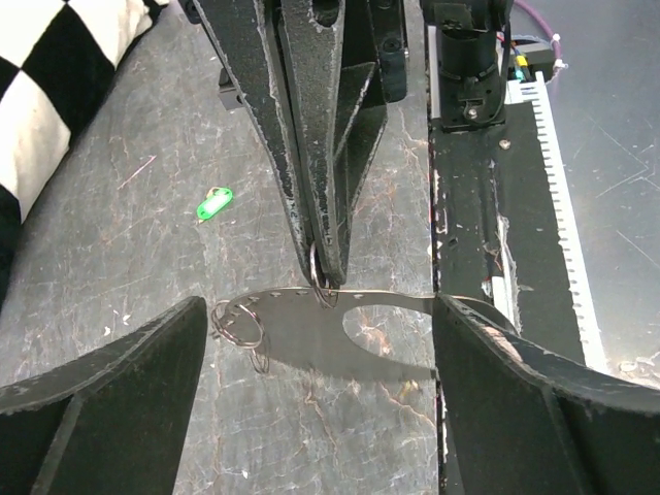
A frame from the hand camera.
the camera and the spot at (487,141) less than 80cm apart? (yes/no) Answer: yes
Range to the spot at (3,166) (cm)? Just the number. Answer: 51.3
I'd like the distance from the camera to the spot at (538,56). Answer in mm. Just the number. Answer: 533
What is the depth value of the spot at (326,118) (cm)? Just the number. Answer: 12.7
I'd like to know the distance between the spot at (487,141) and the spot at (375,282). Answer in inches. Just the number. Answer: 8.0
